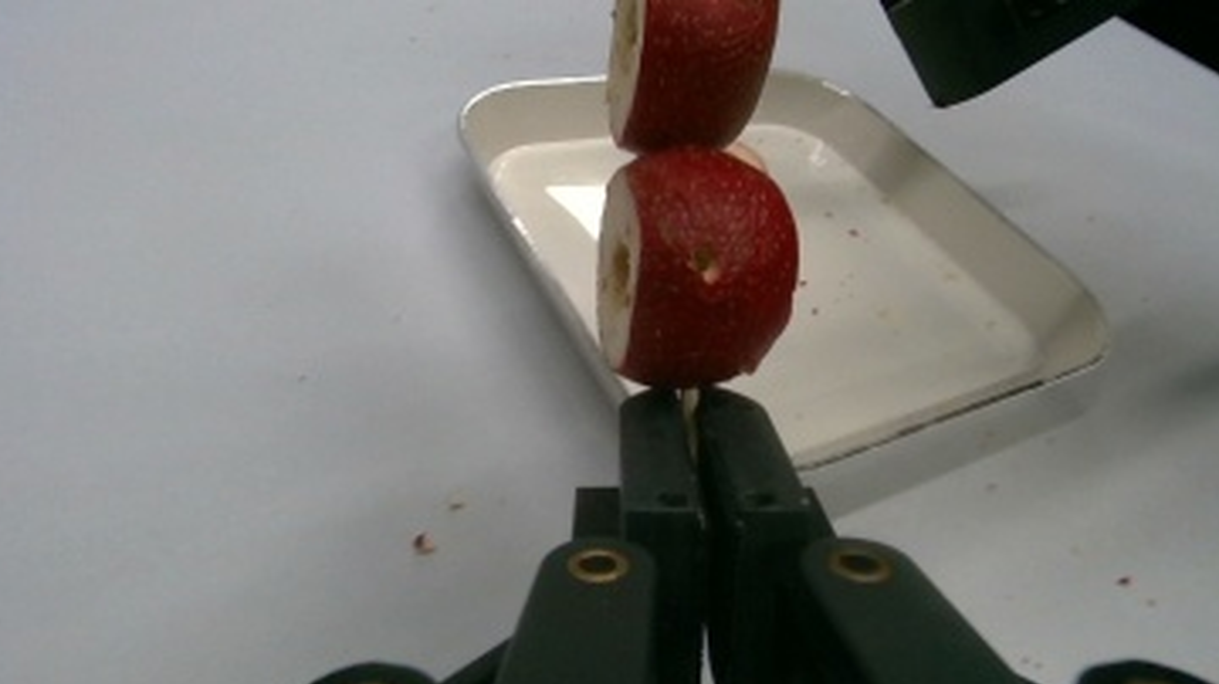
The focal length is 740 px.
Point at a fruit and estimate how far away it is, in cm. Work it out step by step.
Position in the image: (695, 228)
Edges: (697, 150), (697, 384)
Span in pixels = 384 − 150 = 234 px
Actual span ≈ 2.9 cm
Distance = focal length × actual span ÷ span in pixels = 740 × 2.9 ÷ 234 = 9.2 cm
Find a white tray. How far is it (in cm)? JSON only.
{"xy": [946, 316], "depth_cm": 21.5}
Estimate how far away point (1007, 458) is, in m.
0.185
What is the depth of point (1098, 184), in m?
0.302
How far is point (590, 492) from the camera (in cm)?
9.1
